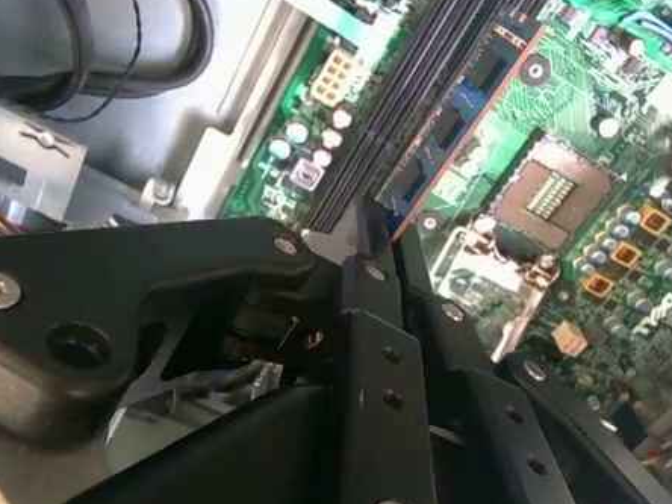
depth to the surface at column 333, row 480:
6.7 cm
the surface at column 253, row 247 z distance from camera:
10.6 cm
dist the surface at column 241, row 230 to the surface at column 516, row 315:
19.7 cm
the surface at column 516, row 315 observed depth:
27.4 cm
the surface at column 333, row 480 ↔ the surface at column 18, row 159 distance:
18.8 cm
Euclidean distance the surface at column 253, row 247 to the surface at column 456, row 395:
4.3 cm
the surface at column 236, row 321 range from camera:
10.6 cm
